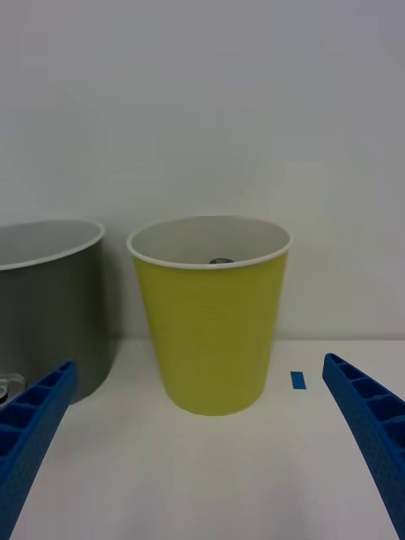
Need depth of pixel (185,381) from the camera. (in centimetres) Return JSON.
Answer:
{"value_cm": 43.0}
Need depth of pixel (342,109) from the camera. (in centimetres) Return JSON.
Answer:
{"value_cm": 44.0}
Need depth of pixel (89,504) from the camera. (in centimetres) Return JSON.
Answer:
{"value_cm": 34.9}
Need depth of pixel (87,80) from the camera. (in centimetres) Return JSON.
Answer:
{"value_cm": 44.2}
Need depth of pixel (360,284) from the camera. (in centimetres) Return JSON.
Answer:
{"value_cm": 55.0}
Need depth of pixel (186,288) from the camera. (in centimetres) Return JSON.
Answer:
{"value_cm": 34.9}
